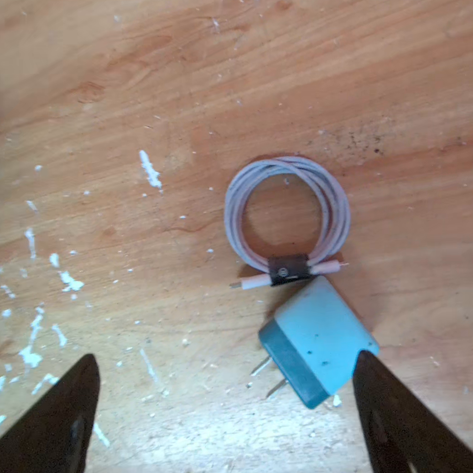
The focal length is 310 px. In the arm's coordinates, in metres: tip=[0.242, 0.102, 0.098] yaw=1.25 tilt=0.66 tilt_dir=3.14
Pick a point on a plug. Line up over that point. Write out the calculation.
Plug: at (315, 337)
Going straight down, the gripper lands at: (265, 313)
Offset right in the image ≈ 0.028 m
Offset up in the image ≈ -0.004 m
Image right, in the arm's axes = (cos(yaw), sin(yaw)) = (cos(1.25), sin(1.25)) = (0.315, 0.949)
Image up, in the arm's axes = (-sin(yaw), cos(yaw)) = (-0.949, 0.315)
Move = offset right × image right + offset up × image up = 0.028 × (0.315, 0.949) + (-0.004) × (-0.949, 0.315) = (0.013, 0.025) m
Target = tip + move = (0.242, 0.102) + (0.013, 0.025) = (0.255, 0.127) m
Distance to move = √(0.013² + 0.025²) = 0.028 m
Already lined up (within 0.02 m)? 0.028 ≥ 0.02, so no
